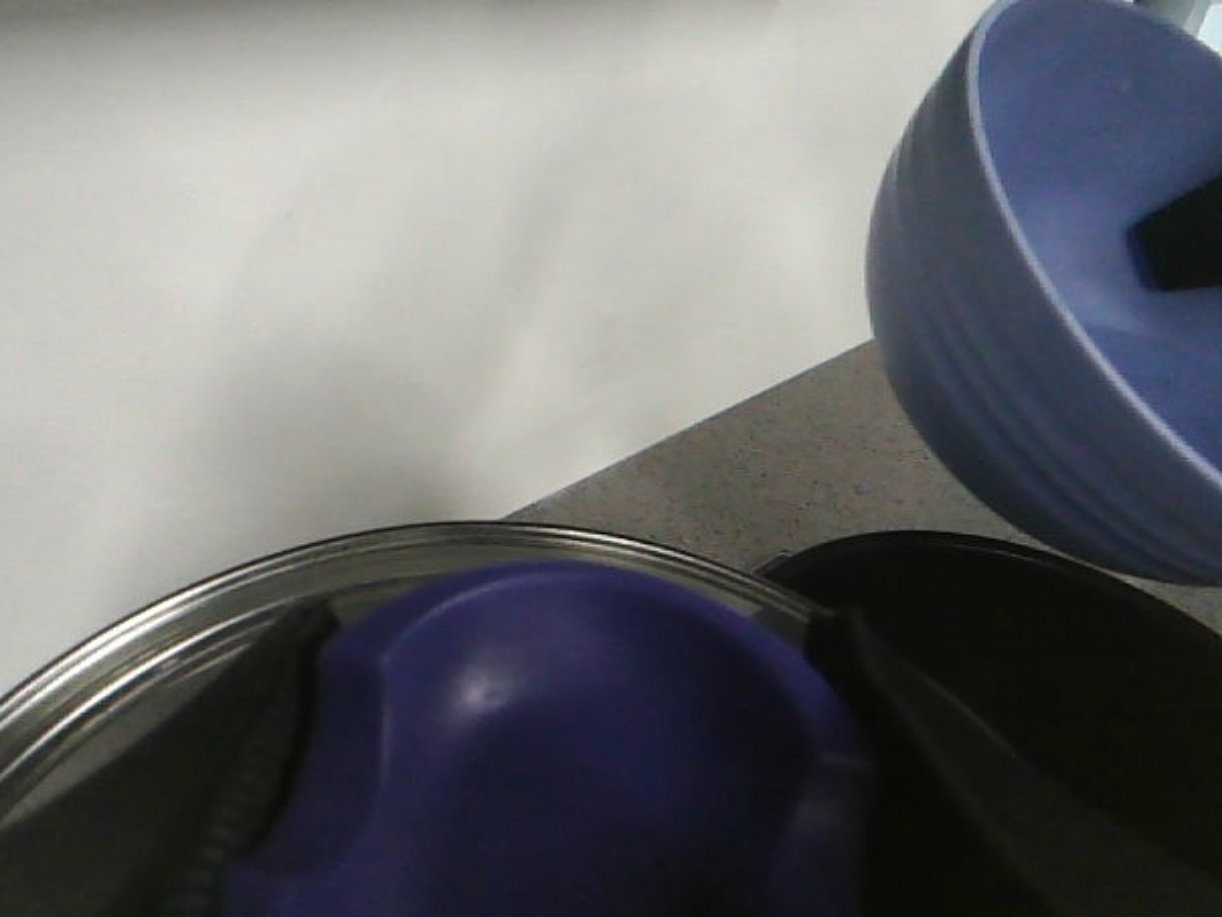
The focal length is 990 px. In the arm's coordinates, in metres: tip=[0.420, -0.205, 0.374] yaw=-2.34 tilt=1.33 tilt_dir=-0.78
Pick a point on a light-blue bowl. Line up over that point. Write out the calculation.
Light-blue bowl: at (1057, 377)
Going straight down, the gripper lands at: (572, 676)
Error right in the picture ≈ 0.100 m
Error up in the picture ≈ 0.092 m
Picture right, in the arm's axes = (cos(yaw), sin(yaw)) = (cos(-2.34), sin(-2.34)) = (-0.696, -0.718)
Picture up, in the arm's axes = (-sin(yaw), cos(yaw)) = (0.718, -0.696)
Move = error right · picture right + error up · picture up = 0.100 · (-0.696, -0.718) + 0.092 · (0.718, -0.696) = (-0.004, -0.136) m
Goal = tip + move = (0.420, -0.205) + (-0.004, -0.136) = (0.416, -0.341) m
Distance to move = √((-0.004)² + (-0.136)²) = 0.136 m
Lined up before the move (within 0.02 m)? 0.136 ≥ 0.02, so no
